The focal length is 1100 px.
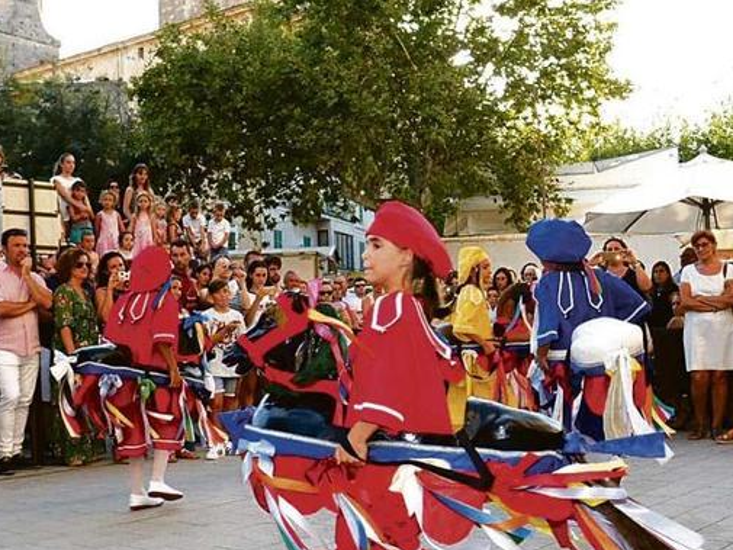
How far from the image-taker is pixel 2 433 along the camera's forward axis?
10055 millimetres

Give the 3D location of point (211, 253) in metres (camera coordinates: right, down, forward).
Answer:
(-2.55, -0.36, 18.01)

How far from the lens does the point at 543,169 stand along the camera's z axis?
31.0 metres

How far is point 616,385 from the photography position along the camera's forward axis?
254 inches

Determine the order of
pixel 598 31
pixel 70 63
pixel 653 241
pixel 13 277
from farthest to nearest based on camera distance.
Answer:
pixel 70 63
pixel 598 31
pixel 653 241
pixel 13 277

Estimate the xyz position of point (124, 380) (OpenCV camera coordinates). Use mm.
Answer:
(-1766, 772, 7989)

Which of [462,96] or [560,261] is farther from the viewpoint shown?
[462,96]

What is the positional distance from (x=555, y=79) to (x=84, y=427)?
22779 mm

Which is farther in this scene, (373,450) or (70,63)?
(70,63)

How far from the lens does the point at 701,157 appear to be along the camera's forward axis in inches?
543

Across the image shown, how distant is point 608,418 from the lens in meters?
6.48

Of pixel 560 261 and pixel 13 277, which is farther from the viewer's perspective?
pixel 13 277

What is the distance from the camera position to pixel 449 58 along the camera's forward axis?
3039 cm

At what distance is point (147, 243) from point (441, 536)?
12589 millimetres

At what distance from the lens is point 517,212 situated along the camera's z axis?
1202 inches

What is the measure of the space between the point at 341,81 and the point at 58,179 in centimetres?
1415

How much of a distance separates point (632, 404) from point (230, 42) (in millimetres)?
24975

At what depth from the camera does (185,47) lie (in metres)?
30.0

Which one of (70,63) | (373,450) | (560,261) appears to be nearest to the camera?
(373,450)

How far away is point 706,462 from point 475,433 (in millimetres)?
6309

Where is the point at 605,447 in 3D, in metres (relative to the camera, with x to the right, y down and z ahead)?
(0.89, 0.64, 4.08)

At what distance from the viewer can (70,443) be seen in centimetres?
1066

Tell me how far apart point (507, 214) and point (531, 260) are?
6.74 meters
